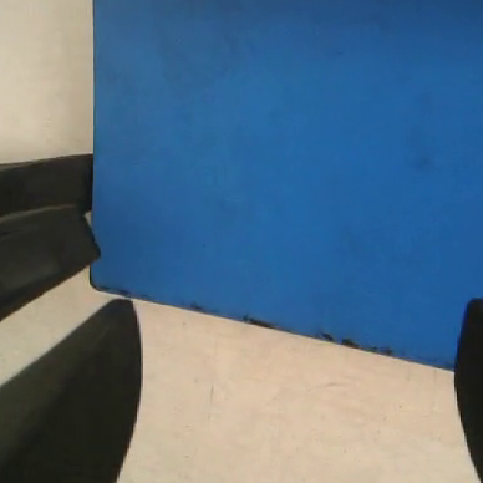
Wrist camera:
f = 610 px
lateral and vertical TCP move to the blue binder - right 2 cm, up 3 cm
